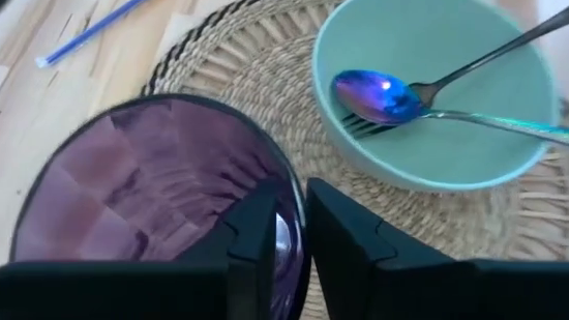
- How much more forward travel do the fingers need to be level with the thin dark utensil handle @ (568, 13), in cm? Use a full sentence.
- Along where the gripper points, the separation between its tips and the thin dark utensil handle @ (568, 13) is 12.6 cm.
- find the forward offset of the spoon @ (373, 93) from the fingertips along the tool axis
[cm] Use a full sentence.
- For the fingertips to be even with the spoon @ (373, 93), the arm must advance 14.0 cm.
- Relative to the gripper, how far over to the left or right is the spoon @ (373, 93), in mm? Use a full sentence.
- The sideways correction needed to align the end effector with the spoon @ (373, 93) is 70 mm right.
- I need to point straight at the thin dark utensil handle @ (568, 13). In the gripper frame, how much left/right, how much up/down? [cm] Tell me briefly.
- The gripper should go 18.2 cm right and 5.7 cm up.
